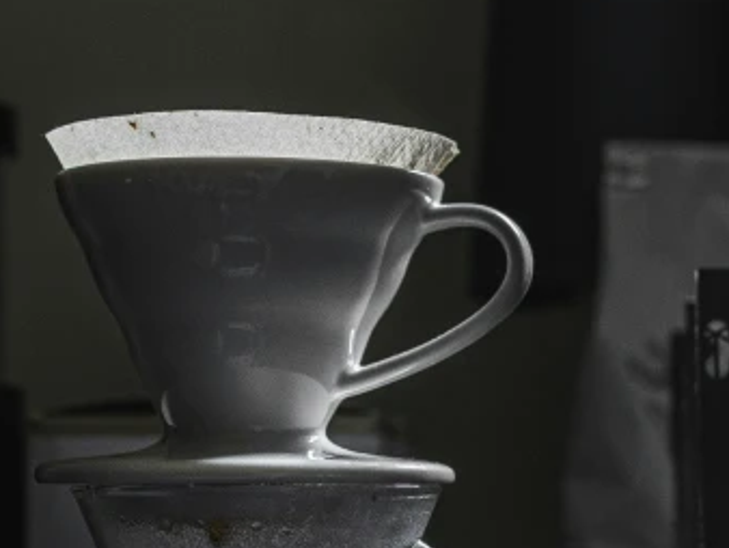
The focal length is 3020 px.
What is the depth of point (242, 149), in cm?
87.0
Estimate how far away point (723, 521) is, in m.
0.887
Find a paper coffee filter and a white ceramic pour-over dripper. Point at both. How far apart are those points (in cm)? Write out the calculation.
Paper coffee filter: pixel (246, 141), depth ≈ 87.2 cm
White ceramic pour-over dripper: pixel (264, 262), depth ≈ 85.3 cm
Gap in the image plane ≈ 3.6 cm
Depth gap = 87.2 − 85.3 = 1.9 cm
Total distance = √(gap in the image plane² + depth gap²) = √(3.6² + 1.9²) = 4.1 cm
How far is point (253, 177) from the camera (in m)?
0.843
